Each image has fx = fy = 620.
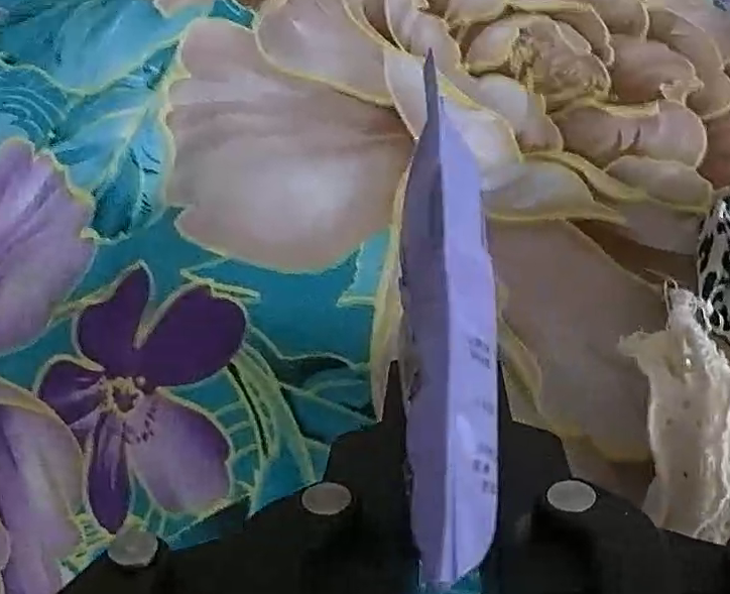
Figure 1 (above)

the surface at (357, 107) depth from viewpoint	20.5 cm
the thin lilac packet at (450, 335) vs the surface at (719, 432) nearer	the thin lilac packet at (450, 335)
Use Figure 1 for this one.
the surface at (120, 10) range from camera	22.7 cm
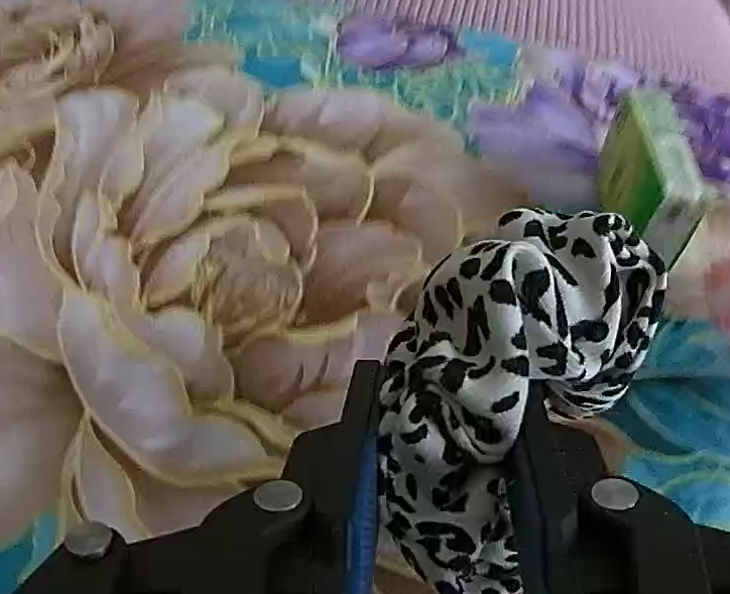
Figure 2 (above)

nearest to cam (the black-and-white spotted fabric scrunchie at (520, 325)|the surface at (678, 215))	the black-and-white spotted fabric scrunchie at (520, 325)
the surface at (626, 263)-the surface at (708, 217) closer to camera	the surface at (626, 263)
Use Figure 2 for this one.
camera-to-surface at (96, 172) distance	24.0 cm
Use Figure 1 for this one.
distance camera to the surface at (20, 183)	19.6 cm
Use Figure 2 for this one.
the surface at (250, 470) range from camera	17.7 cm
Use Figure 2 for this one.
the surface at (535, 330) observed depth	10.3 cm
